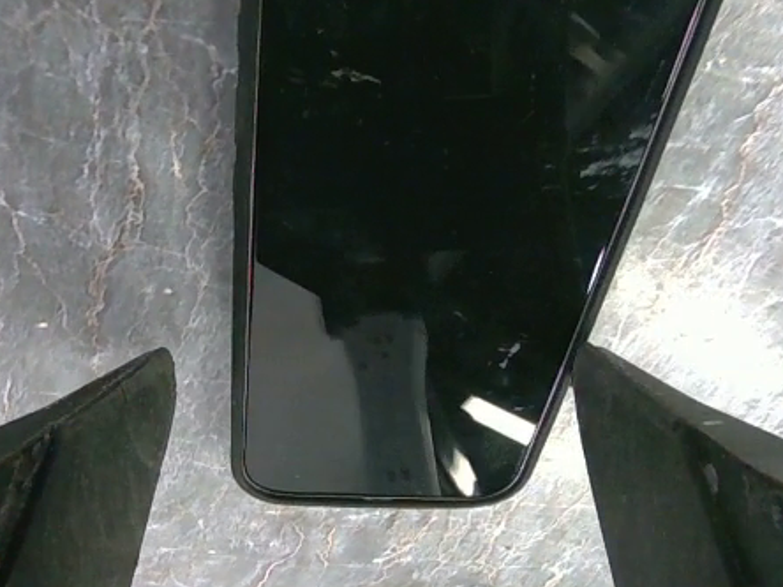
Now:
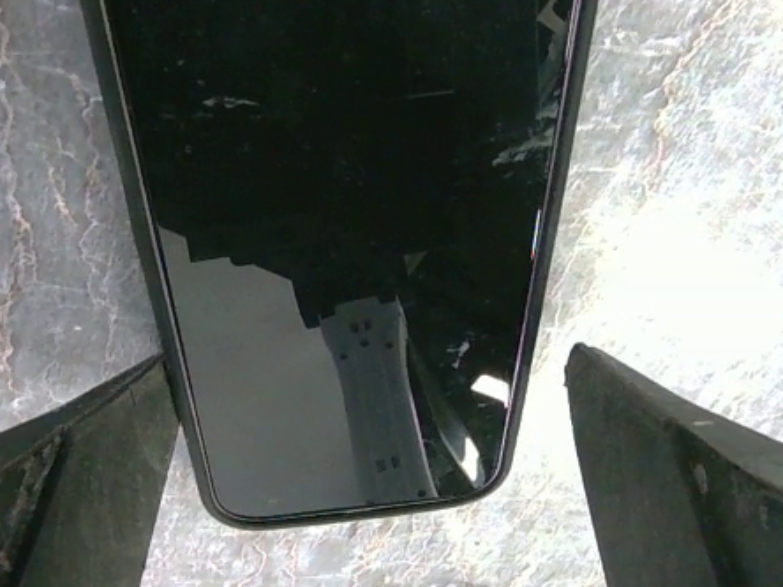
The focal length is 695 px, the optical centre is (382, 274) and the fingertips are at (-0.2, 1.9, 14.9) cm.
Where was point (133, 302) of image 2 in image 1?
[225, 271]
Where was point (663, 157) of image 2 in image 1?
[744, 181]
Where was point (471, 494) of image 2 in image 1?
[496, 495]
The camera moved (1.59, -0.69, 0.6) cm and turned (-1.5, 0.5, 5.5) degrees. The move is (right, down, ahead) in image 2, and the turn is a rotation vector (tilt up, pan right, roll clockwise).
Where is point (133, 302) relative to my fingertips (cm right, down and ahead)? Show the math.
Same point in image 1: (225, 271)
Lens distortion: small
With the camera's turn undone = (225, 271) rotated by (1.5, -0.5, -5.5) degrees = (218, 268)
Disparity in x = 218 - 133 = 85 px
Pixels from centre = 218 - 382 = -164 px
Depth = (focal length * move right - pixels from centre * move ahead) / disparity = (695 * 1.59 - (-164) * 0.6) / 85 = (1105.05 - (-98.4)) / 85 = 1203.45 / 85 = 14.2 cm
Right of the camera = (x - centre x) * depth / focal length = (133 - 382) * 14.2 / 695 = -5.1 cm
Down from the camera = (y - centre y) * depth / focal length = (302 - 274) * 14.2 / 695 = 0.6 cm
Offset = (right, down, depth) - fingertips = (-5.1, 0.6, 14.2) - (-0.2, 1.9, 14.9) = (-4.9, -1.3, -0.7) cm
Between the fingers? maybe
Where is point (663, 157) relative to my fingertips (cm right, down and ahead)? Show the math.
Same point in image 1: (744, 181)
Lens distortion: small
With the camera's turn undone = (744, 181) rotated by (1.5, -0.5, -5.5) degrees = (727, 129)
Disparity in x = 727 - 663 = 64 px
Pixels from centre = 727 - 382 = 345 px
Depth = (focal length * move right - pixels from centre * move ahead) / disparity = (695 * 1.59 - 345 * 0.6) / 64 = (1105.05 - 207) / 64 = 898.05 / 64 = 14.0 cm
Right of the camera = (x - centre x) * depth / focal length = (663 - 382) * 14.0 / 695 = 5.7 cm
Down from the camera = (y - centre y) * depth / focal length = (157 - 274) * 14.0 / 695 = -2.4 cm
Offset = (right, down, depth) - fingertips = (5.7, -2.4, 14.0) - (-0.2, 1.9, 14.9) = (5.9, -4.3, -0.9) cm
Between the fingers? no
